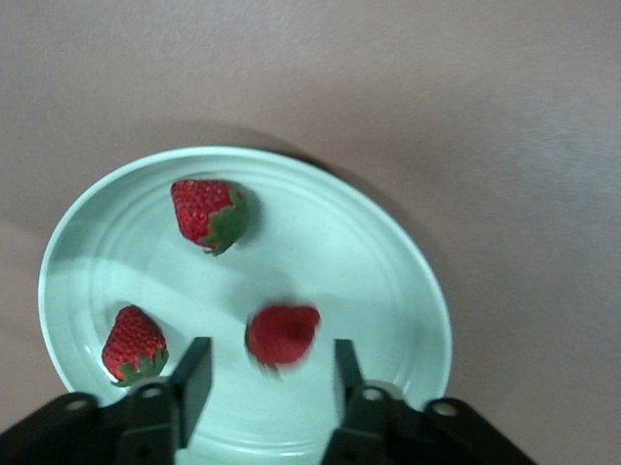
Operator: The plate @ (321, 245) on the left side of the tool? (yes/no)
Robot: No
Operator: how far is the plate @ (321, 245) in front of gripper along the direction its pointing
(in metres)
Robot: 0.028 m
Operator: wrist camera: gripper needs up or down to point at the plate @ (321, 245)?
Robot: Up
